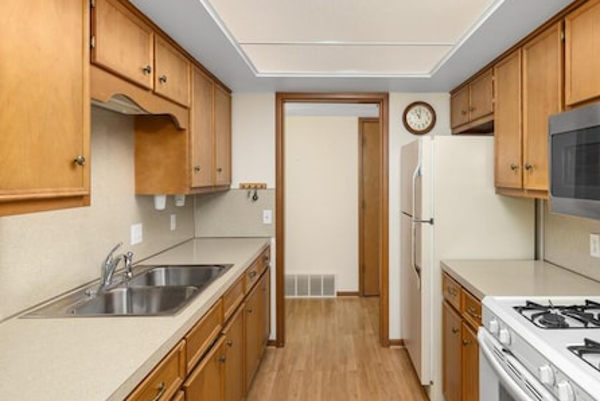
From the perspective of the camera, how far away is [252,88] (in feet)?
10.5

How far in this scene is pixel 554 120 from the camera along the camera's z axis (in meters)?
1.55

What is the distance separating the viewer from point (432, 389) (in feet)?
8.21

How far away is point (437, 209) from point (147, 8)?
6.22 ft

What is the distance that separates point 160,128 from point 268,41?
81 cm

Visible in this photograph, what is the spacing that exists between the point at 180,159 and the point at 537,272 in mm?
2130

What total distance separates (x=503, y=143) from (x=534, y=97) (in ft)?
1.22

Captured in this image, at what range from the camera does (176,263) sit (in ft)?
7.97

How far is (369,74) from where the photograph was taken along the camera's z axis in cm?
281

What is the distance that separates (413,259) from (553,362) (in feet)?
5.26

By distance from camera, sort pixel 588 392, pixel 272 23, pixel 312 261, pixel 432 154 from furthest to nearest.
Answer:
pixel 312 261 > pixel 432 154 > pixel 272 23 > pixel 588 392

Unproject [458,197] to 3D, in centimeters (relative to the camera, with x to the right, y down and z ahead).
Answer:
(100, -2, 243)

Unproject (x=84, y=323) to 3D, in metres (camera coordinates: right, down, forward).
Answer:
(-0.74, 0.42, 1.46)

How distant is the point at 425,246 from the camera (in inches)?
97.6

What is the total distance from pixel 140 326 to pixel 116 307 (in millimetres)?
627

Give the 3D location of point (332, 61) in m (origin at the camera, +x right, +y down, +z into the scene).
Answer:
(0.22, -0.92, 2.56)

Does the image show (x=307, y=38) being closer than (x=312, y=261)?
Yes

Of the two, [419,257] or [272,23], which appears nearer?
[272,23]

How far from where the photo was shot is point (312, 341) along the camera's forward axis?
3.59 meters

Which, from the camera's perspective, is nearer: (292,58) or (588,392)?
(588,392)

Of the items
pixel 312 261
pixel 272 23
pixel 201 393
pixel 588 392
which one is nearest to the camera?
pixel 588 392

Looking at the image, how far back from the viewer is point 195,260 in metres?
2.51

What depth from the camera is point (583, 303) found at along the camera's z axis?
1.56 metres
